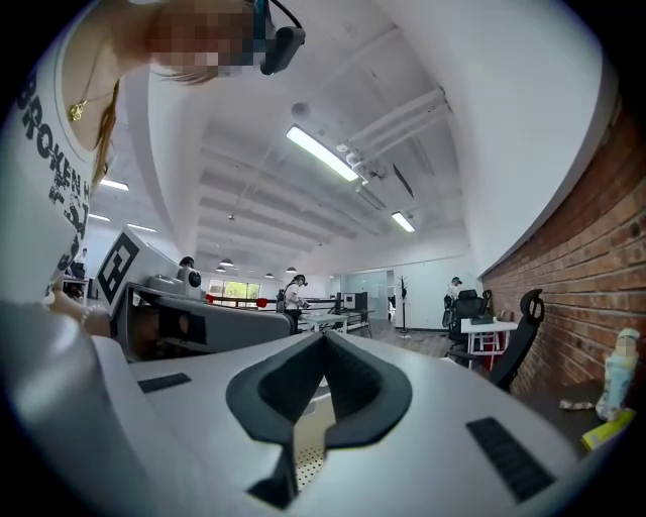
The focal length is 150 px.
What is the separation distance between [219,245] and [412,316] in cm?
763.5

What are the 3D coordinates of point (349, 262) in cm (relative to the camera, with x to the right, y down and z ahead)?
(103.9, 17.9, 619.7)

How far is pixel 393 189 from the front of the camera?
223.5 cm

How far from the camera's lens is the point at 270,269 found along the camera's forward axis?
19.829 feet

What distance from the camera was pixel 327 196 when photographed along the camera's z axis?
3.58 m

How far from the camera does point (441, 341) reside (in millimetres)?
2775

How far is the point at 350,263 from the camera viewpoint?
6.16m

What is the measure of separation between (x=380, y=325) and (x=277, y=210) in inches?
199.94

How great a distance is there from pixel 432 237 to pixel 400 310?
8.374 ft

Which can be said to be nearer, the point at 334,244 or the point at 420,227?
the point at 420,227

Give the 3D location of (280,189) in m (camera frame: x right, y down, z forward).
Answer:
(-1.105, -1.704, 3.523)

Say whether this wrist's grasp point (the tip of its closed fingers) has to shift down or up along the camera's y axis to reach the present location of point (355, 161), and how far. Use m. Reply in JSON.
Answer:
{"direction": "up", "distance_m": 1.300}

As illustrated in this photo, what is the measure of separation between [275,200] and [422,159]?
11.837ft

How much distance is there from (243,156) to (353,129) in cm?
197.6

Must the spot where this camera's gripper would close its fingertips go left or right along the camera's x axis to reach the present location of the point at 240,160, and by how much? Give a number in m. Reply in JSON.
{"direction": "left", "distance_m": 1.582}

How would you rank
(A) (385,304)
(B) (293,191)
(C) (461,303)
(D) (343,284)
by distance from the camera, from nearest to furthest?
(C) (461,303)
(B) (293,191)
(A) (385,304)
(D) (343,284)

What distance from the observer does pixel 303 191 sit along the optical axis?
3.45 metres

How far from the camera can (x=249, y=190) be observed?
350.3 cm

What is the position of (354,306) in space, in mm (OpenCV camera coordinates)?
(833, 1344, 4036)

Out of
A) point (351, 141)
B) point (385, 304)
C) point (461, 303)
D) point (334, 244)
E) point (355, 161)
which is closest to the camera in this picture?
point (351, 141)

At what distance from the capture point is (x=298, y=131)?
4.730 ft

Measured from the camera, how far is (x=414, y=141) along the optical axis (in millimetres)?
1703

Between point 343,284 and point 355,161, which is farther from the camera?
point 343,284

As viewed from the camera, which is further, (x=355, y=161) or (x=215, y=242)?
(x=215, y=242)

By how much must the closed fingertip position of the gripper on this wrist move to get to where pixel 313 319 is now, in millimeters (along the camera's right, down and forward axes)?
(-184, 1012, 2396)

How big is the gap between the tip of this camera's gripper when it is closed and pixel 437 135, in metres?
2.73

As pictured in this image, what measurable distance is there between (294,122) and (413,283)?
16.593 ft
